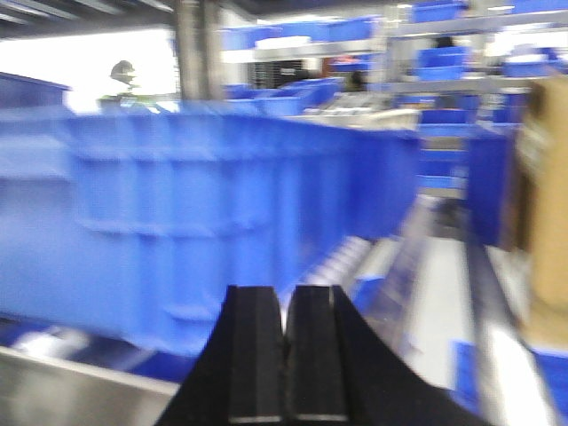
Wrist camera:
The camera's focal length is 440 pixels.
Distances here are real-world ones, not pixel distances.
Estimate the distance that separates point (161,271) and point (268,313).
19.6 centimeters

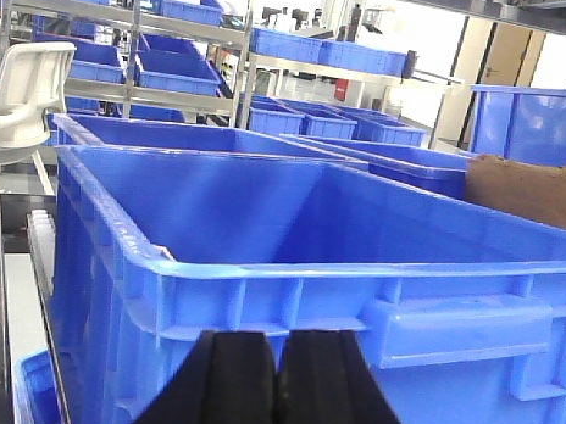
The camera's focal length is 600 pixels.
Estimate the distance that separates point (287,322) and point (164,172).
40.6 centimeters

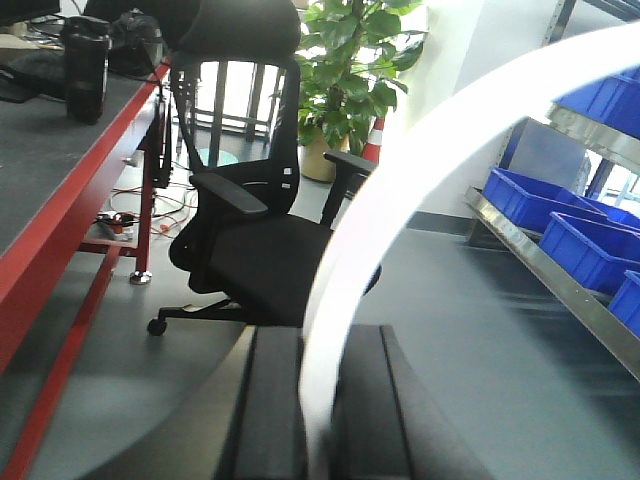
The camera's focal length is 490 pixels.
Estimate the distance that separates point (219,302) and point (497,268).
152.6 centimeters

